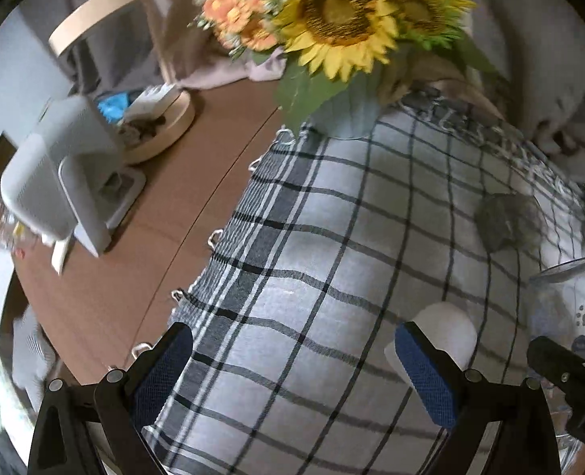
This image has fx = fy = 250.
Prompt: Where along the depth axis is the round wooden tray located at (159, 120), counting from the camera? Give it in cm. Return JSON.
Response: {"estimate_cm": 33.6}

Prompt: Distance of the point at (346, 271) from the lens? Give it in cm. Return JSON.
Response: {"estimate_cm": 23.9}

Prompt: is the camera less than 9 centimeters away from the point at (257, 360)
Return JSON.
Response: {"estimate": false}

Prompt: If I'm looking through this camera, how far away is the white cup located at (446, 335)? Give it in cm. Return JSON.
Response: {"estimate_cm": 15.1}

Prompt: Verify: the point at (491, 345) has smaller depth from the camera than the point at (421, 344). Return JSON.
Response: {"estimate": false}

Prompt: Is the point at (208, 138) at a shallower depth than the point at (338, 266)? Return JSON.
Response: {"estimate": false}

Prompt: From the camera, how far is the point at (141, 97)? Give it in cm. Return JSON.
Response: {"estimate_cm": 34.5}

